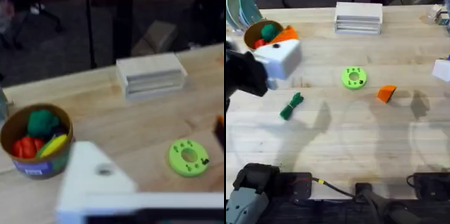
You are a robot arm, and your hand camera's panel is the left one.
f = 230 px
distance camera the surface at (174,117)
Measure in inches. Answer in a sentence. I'd say 23.6 in.
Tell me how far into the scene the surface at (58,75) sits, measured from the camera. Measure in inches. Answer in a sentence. I'd estimate 81.4 in.
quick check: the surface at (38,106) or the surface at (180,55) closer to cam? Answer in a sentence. That would be the surface at (38,106).
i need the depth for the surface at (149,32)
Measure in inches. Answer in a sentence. That's 91.8 in.
